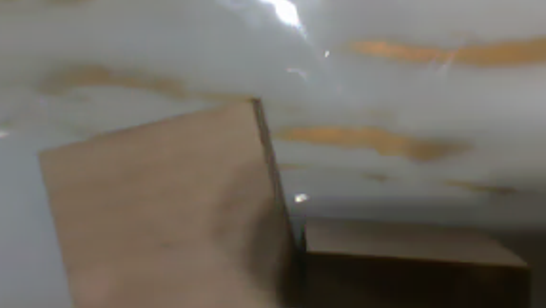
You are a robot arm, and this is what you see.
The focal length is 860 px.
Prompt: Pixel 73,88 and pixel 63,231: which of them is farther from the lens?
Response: Pixel 73,88.

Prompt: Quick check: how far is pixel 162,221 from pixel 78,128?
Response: 6.1 centimetres.

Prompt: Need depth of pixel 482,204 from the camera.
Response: 23.9 centimetres.

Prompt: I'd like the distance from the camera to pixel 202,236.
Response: 19.2 centimetres.

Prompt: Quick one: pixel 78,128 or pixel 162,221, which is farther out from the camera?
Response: Pixel 78,128.

